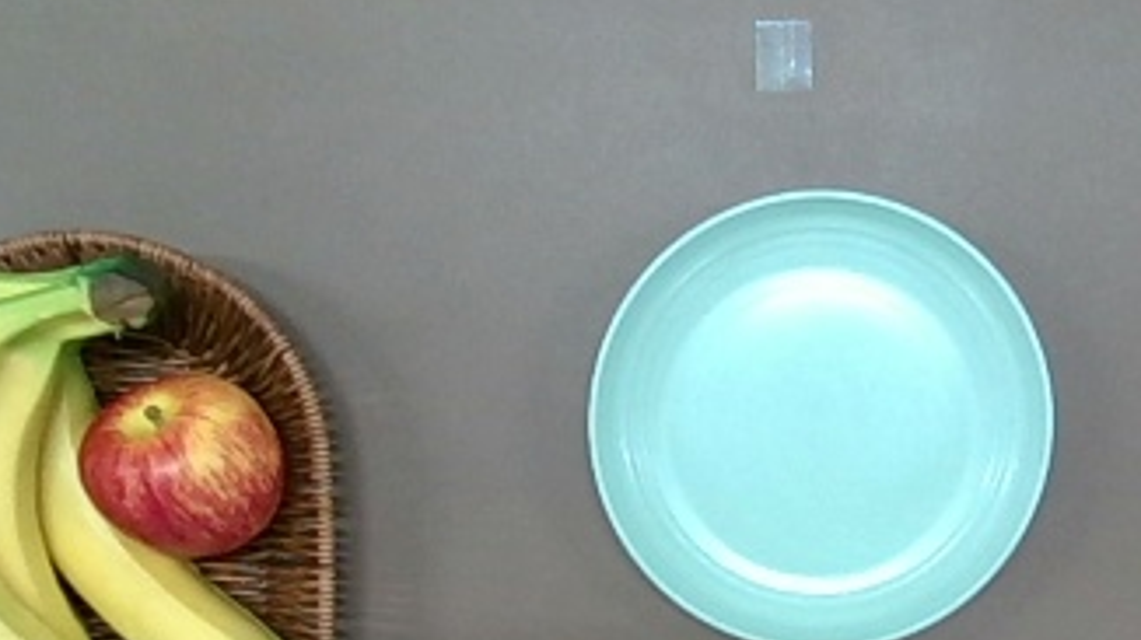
Would a computed width ratio of the mint-green plate at <817, 396> over the red-yellow apple above one be a mistake? Answer: no
Does the mint-green plate at <817, 396> need a smaller clear spot on the shelf than the red-yellow apple before the robot sets it down? Answer: no
